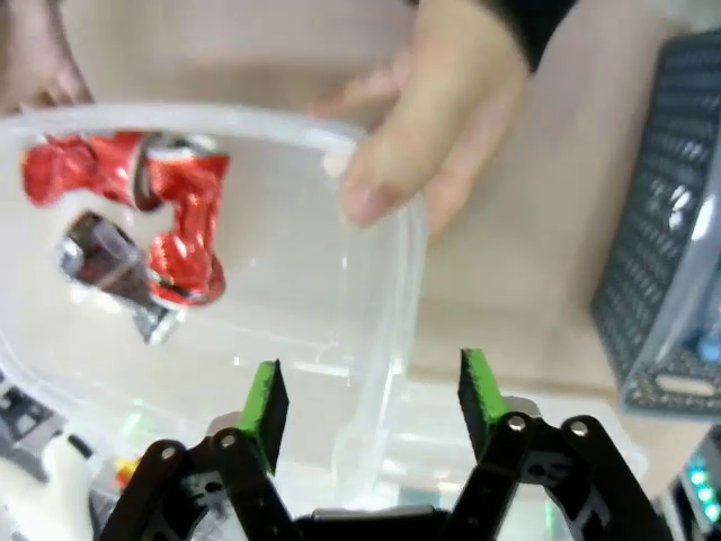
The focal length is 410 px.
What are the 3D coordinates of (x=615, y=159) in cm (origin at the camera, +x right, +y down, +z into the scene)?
(22.3, -10.5, 29.9)

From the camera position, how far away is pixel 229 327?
1.384ft

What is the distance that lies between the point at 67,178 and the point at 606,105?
0.39m

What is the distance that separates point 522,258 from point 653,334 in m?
0.15

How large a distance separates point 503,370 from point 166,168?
0.37 m

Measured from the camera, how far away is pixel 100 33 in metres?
0.32

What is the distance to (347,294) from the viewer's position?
38.1 centimetres

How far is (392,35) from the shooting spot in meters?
0.29

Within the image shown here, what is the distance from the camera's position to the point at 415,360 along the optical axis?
1.377 ft

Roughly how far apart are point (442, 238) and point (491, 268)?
0.179 ft

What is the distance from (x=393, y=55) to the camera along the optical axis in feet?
0.98

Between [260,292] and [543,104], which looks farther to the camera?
[260,292]

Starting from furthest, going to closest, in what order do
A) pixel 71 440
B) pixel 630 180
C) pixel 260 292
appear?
1. pixel 71 440
2. pixel 260 292
3. pixel 630 180

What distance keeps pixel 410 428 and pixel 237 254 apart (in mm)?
280

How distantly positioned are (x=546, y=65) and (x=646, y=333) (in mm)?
222

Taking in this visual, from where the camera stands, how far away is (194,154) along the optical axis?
0.531ft

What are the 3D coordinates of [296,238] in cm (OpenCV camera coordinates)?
(-5.8, -3.7, 36.7)

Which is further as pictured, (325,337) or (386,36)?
(325,337)

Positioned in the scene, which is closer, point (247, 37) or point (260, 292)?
point (247, 37)

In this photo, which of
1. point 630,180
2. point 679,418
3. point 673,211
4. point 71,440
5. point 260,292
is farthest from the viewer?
point 71,440

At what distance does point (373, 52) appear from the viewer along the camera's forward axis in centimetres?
29.9

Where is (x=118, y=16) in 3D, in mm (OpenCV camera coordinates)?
(-252, -274, 309)

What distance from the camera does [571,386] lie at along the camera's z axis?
0.40m
